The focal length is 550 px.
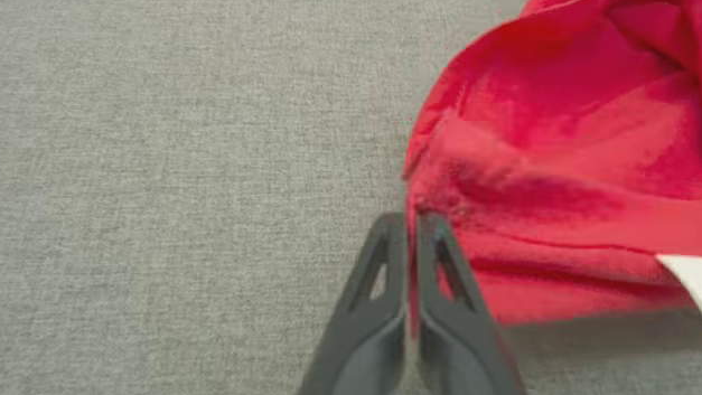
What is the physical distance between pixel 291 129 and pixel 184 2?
0.310ft

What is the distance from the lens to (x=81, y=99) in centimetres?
20.1

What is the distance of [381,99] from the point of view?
20.5 cm

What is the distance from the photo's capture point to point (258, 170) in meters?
0.181

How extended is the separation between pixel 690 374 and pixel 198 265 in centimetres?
14.3

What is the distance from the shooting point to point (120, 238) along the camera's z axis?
0.165 m

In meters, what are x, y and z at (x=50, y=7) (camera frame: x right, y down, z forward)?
(-0.127, -0.081, 0.240)

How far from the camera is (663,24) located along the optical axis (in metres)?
0.187

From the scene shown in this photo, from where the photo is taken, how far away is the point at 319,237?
167 millimetres

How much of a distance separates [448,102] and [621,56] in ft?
0.241

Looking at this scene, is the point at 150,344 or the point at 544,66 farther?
the point at 544,66

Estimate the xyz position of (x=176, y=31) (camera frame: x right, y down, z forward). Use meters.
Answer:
(-0.071, -0.068, 0.229)

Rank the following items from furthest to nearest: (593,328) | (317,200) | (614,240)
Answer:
(317,200)
(593,328)
(614,240)

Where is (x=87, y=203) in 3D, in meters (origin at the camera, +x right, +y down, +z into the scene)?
(-0.080, 0.002, 0.172)

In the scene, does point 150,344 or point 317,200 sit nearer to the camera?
point 150,344

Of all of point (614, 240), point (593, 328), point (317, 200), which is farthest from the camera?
point (317, 200)

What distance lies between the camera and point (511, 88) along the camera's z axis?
0.595 feet

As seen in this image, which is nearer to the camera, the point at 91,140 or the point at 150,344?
the point at 150,344

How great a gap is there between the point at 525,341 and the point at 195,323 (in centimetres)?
9.1

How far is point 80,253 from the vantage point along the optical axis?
0.161m

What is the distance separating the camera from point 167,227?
167mm

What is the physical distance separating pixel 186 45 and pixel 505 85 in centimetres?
12.7
